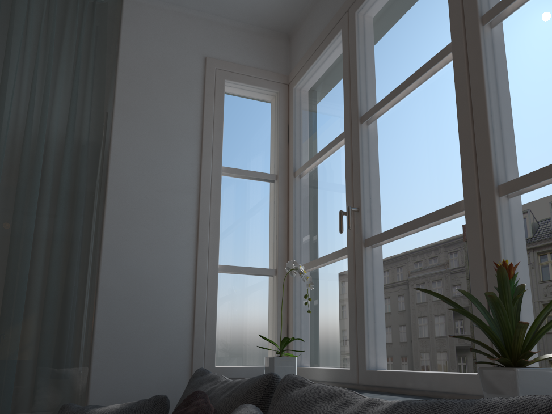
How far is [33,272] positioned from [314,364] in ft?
112

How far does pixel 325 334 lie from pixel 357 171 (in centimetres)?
2608

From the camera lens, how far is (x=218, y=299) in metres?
29.5

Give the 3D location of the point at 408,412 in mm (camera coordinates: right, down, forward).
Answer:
(196, 304, 722)

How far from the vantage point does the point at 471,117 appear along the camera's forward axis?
1500 mm

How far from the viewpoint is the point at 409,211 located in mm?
26826

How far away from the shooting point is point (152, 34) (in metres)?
2.74

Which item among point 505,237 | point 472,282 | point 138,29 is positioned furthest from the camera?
point 505,237

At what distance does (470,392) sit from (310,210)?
3497cm

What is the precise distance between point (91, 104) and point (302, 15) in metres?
1.25

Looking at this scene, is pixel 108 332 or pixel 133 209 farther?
pixel 133 209

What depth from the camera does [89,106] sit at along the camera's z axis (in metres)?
2.50

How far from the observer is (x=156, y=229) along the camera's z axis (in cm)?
246

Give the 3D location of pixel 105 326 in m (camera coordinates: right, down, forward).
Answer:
(-0.77, 0.54, 2.24)

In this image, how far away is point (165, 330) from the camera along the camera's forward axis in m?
2.33

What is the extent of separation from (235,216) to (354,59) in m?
28.4

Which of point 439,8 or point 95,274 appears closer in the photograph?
point 95,274

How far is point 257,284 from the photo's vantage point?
30.4 metres

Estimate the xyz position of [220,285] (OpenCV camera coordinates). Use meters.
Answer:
(-3.32, 4.69, 29.68)

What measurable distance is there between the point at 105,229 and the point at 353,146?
1207mm

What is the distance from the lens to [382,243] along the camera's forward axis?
1910 centimetres

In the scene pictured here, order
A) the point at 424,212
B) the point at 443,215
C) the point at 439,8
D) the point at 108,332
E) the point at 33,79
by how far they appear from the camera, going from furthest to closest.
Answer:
the point at 424,212
the point at 439,8
the point at 33,79
the point at 108,332
the point at 443,215
